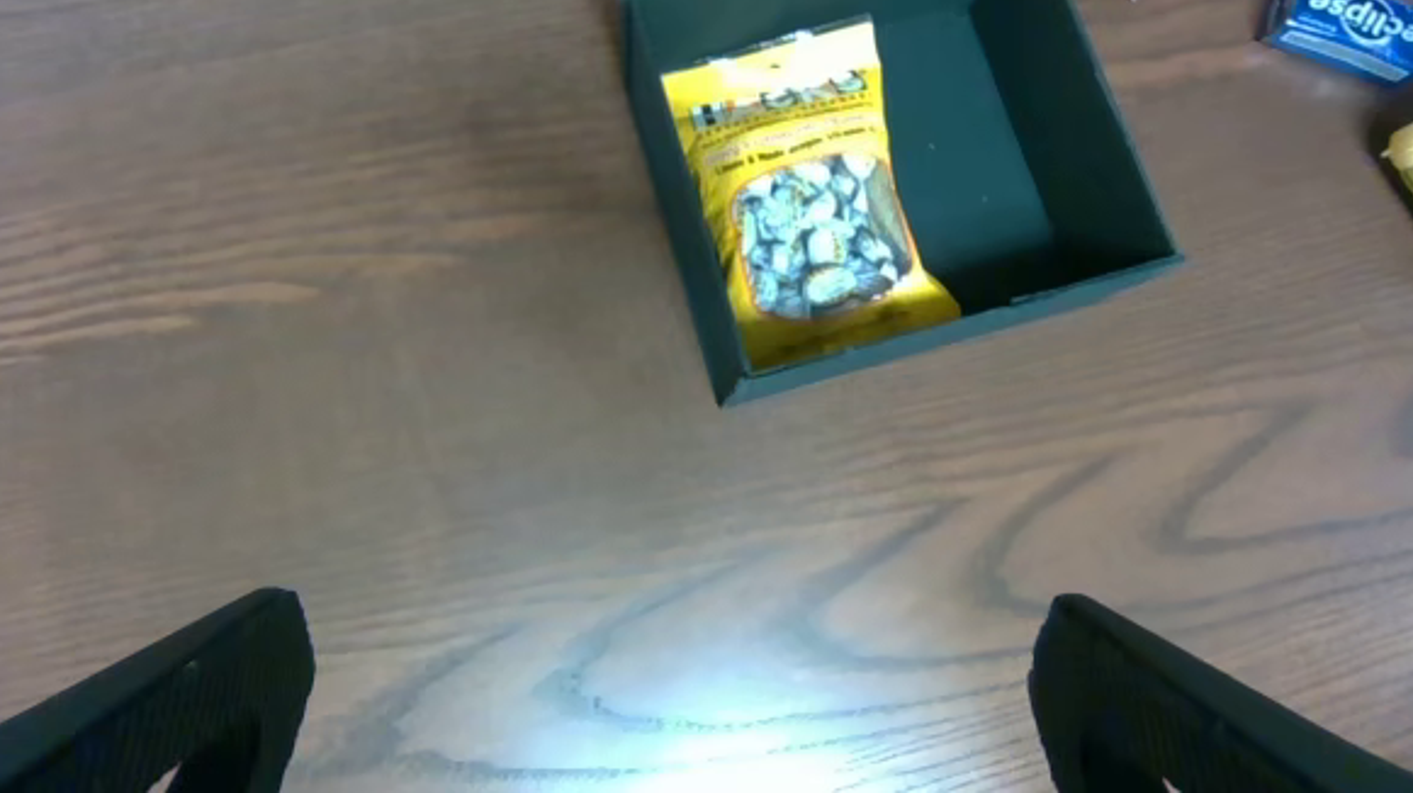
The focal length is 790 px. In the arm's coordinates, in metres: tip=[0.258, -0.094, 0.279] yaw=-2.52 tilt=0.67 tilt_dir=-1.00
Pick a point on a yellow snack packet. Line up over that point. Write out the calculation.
Yellow snack packet: pixel (806, 195)
Spot straight below the gripper: (636, 555)
Gap right in the image ≈ 0.078 m
Gap up in the image ≈ 0.169 m
Image right, in the arm's axes = (cos(yaw), sin(yaw)) = (cos(-2.52), sin(-2.52)) = (-0.813, -0.582)
Image up, in the arm's axes = (-sin(yaw), cos(yaw)) = (0.582, -0.813)
Move = gap right × image right + gap up × image up = 0.078 × (-0.813, -0.582) + 0.169 × (0.582, -0.813) = (0.035, -0.183) m
Goal = tip + move = (0.258, -0.094) + (0.035, -0.183) = (0.293, -0.277) m
Distance to move = √(0.035² + (-0.183)²) = 0.186 m
Lined up already (within 0.02 m)? 0.186 ≥ 0.02, so no
